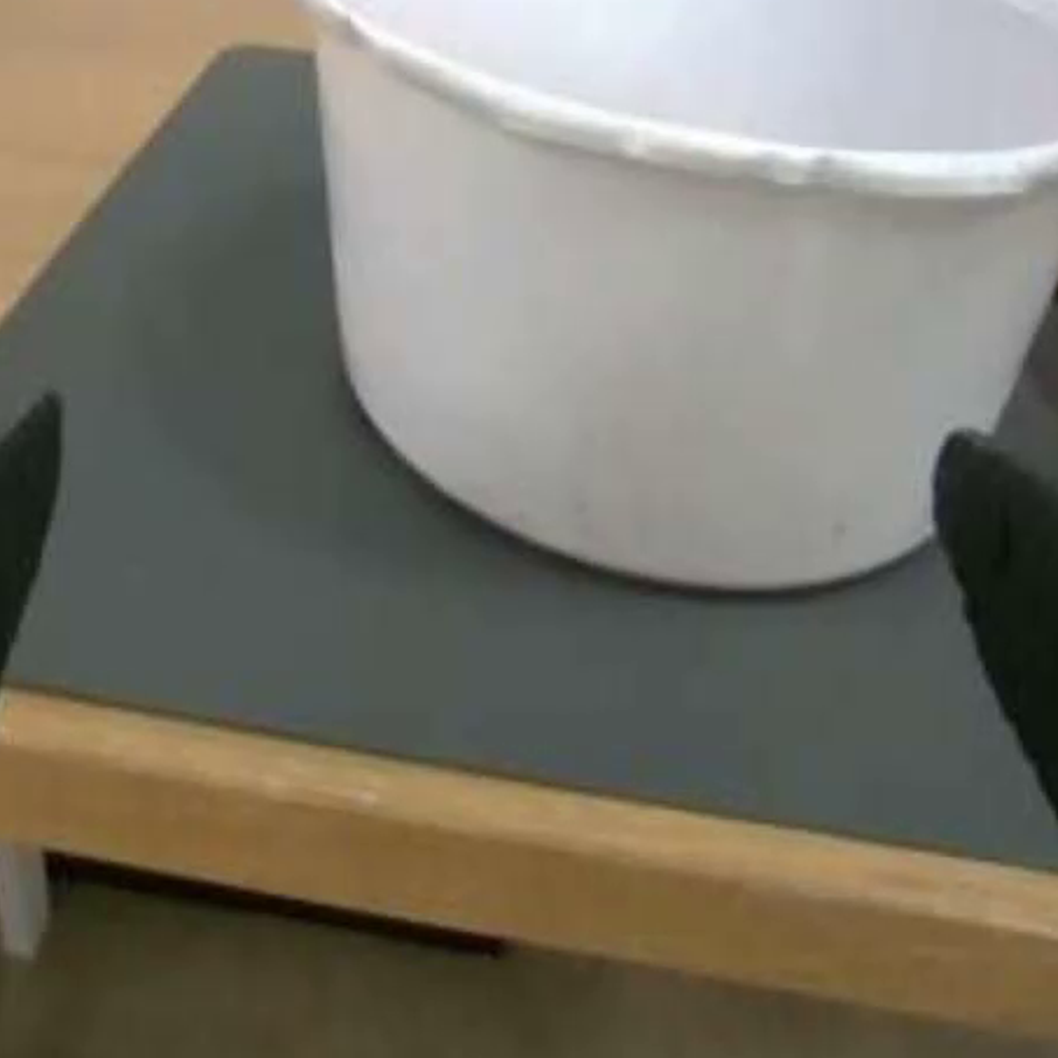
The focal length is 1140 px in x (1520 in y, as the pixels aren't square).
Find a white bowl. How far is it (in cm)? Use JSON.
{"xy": [713, 188], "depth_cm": 22.5}
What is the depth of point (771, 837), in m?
0.23
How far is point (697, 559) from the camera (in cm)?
27.6
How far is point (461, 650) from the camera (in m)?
0.26
